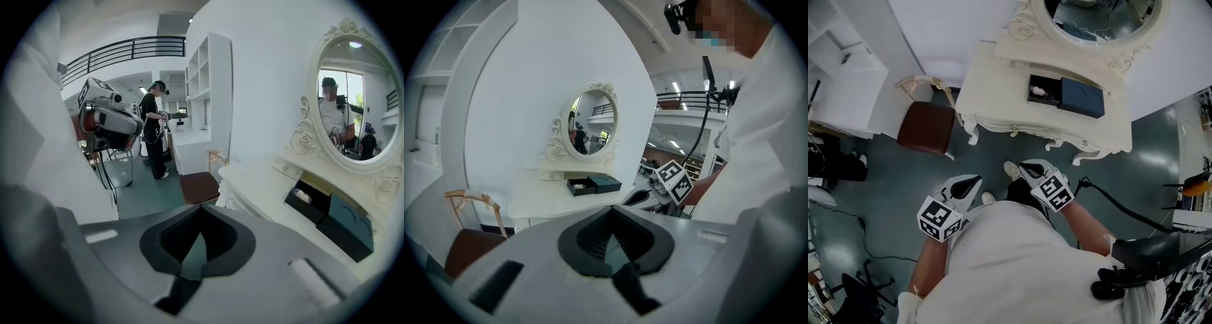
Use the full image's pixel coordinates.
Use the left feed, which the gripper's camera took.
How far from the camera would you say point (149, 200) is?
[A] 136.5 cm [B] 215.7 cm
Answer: [A]
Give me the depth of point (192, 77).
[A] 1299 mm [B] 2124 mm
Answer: [A]
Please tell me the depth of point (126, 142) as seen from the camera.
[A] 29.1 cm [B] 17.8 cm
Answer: [B]
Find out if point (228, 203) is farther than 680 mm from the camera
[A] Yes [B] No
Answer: [B]
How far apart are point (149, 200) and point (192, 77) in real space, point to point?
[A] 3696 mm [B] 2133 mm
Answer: [B]
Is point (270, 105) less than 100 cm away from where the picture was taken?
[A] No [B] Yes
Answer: [B]
